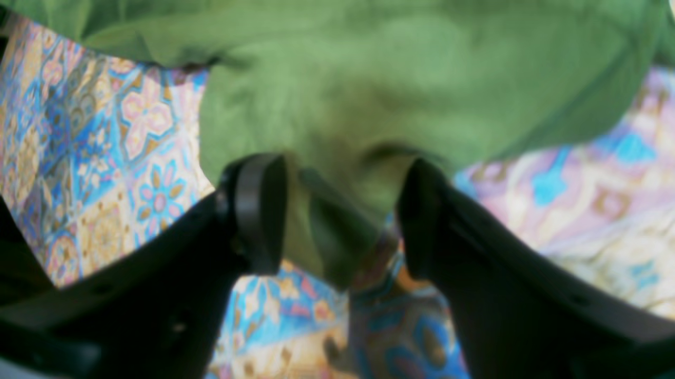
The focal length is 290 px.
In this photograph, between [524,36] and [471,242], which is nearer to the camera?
[471,242]

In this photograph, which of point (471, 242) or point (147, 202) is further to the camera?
point (147, 202)

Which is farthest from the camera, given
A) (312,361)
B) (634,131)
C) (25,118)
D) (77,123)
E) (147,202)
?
(25,118)

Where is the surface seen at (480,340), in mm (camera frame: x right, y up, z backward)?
(36, -38, -72)

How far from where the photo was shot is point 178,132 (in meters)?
0.238

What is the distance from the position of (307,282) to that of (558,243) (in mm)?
126

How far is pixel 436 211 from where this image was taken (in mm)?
85

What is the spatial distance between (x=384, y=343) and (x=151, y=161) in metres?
0.237

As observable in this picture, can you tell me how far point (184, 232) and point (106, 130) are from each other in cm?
29.6

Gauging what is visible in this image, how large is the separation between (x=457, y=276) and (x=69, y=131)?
426 millimetres

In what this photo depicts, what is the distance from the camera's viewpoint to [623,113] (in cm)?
11.3

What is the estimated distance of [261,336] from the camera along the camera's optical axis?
0.604 ft

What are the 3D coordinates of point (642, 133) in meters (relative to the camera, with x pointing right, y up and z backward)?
(0.119, 0.022, -0.111)

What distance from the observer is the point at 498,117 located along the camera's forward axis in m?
0.125

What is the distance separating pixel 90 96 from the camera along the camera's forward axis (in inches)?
12.07

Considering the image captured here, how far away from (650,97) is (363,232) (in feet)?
0.428

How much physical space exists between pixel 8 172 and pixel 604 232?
2.087 feet

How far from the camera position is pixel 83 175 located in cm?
30.2

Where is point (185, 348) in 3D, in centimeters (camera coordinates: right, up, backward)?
(-3.6, -3.8, -6.9)

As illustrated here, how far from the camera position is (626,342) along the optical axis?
4.1 cm

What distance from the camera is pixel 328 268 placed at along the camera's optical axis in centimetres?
15.9

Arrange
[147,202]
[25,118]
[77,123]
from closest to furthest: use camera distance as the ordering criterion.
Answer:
[147,202] → [77,123] → [25,118]

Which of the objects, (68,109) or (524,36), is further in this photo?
(68,109)
